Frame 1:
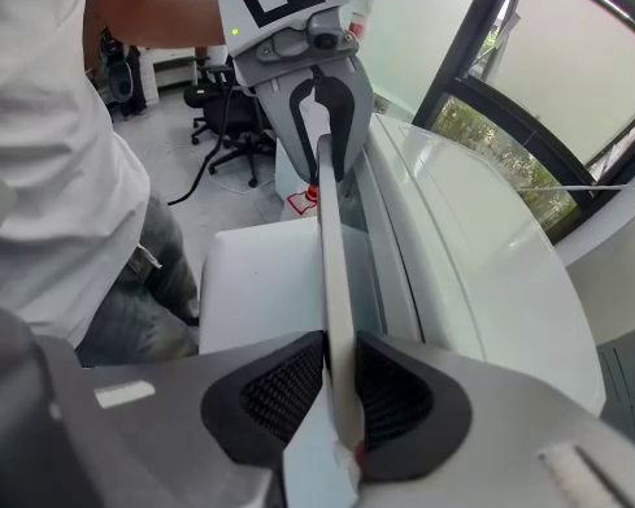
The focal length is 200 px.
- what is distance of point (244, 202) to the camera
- Roughly 1300 mm.
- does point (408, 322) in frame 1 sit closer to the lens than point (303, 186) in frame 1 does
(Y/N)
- Y.
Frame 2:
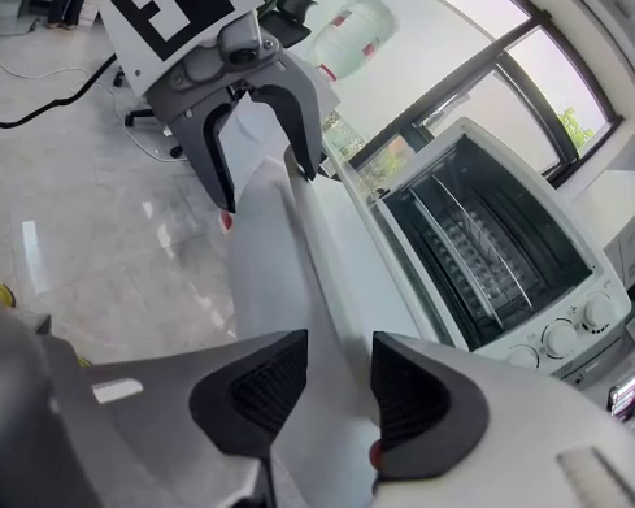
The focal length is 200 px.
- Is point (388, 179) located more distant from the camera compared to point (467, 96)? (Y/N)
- N.
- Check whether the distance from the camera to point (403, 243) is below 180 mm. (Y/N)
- N.
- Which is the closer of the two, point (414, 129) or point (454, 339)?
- Point (454, 339).
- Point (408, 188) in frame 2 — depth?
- Roughly 352 mm.
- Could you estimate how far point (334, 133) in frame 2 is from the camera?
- Roughly 1250 mm.
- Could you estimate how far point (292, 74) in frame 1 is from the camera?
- Roughly 121 mm.
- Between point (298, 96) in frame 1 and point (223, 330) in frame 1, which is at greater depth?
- Point (223, 330) in frame 1.
